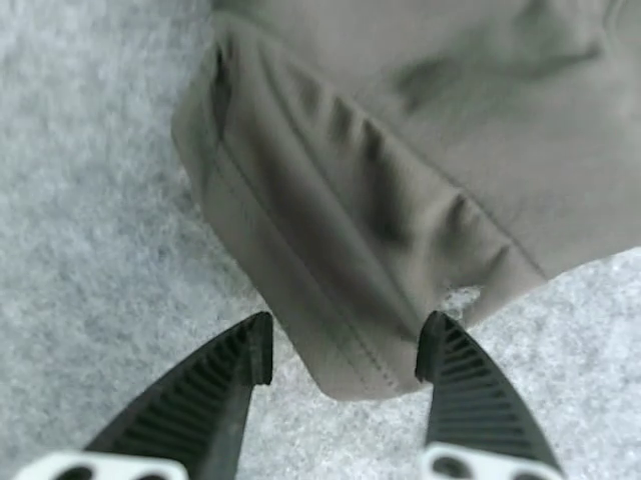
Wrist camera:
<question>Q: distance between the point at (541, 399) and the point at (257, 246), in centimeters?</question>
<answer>roughly 11.4 cm</answer>
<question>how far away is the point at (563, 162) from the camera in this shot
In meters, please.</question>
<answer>roughly 0.163 m</answer>
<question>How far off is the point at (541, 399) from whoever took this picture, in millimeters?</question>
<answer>roughly 162 mm</answer>
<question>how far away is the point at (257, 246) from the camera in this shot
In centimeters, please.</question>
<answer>roughly 15.1 cm</answer>
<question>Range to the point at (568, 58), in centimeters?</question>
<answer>roughly 16.6 cm</answer>
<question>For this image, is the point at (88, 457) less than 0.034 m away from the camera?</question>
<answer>no</answer>
